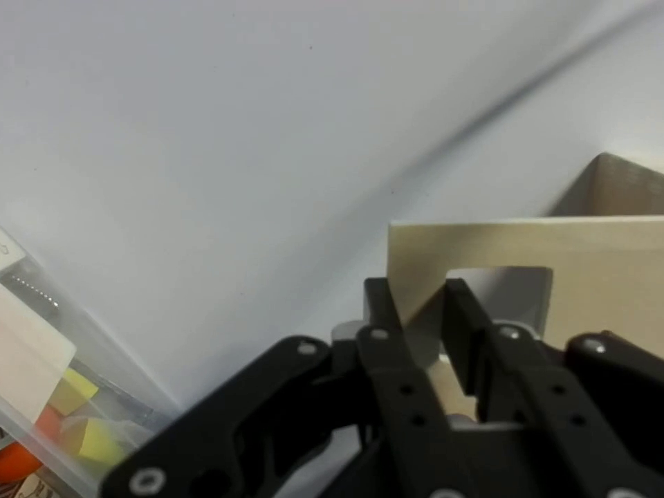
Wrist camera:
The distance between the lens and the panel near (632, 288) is 16.1 centimeters.
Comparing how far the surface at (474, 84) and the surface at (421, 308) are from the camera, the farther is the surface at (474, 84).
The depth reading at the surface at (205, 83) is 26.1 centimeters.
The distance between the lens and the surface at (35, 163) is 27.5 centimeters.
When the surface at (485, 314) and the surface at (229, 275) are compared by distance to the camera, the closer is the surface at (485, 314).
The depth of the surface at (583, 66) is 26.1 centimeters.
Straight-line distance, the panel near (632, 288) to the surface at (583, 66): 14.9 centimeters.
